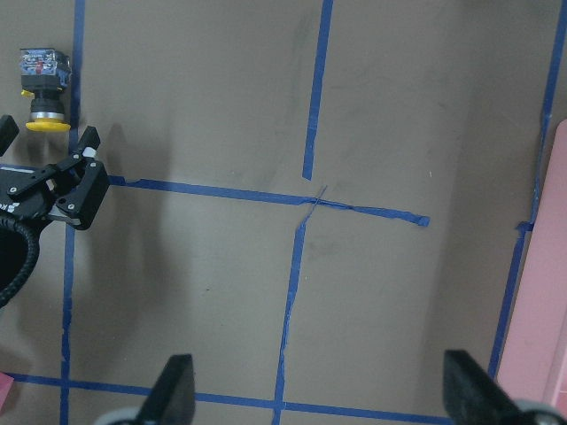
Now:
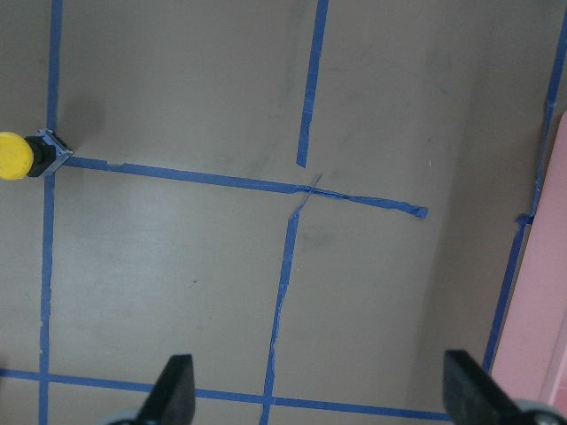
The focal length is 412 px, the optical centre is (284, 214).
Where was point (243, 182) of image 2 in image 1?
[252, 195]
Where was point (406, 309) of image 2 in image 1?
[411, 315]
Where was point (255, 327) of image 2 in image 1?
[265, 333]
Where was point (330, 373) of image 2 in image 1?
[338, 378]
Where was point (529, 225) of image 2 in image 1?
[529, 232]
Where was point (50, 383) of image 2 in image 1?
[70, 389]
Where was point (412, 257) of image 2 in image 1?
[416, 264]
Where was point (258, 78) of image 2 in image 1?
[265, 97]
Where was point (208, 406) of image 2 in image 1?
[220, 411]
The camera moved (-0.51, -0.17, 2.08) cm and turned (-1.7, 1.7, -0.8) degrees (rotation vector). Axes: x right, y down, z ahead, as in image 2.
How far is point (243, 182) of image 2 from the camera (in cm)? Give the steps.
Match in image 1: (252, 195)
Lens distortion: small
With the camera's turn undone = (252, 195) rotated by (1.7, -1.7, 0.8) degrees = (240, 182)
Disparity in x = 240 - 243 = -3 px, too small to triangulate
Estimated depth ≈ 41.0 cm
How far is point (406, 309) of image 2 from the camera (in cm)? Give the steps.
Match in image 1: (411, 315)
Lens distortion: small
With the camera's turn undone = (411, 315) rotated by (1.7, -1.7, 0.8) degrees = (396, 303)
Disparity in x = 396 - 406 = -10 px
Pixels from centre = 396 - 284 = 112 px
Depth = (focal length * move right - pixels from centre * move ahead) / disparity = (412 * (-0.51) - 112 * 2.08) / (-10) = (-210.12 - 232.96) / (-10) = -443.08 / (-10) = 44.3 cm
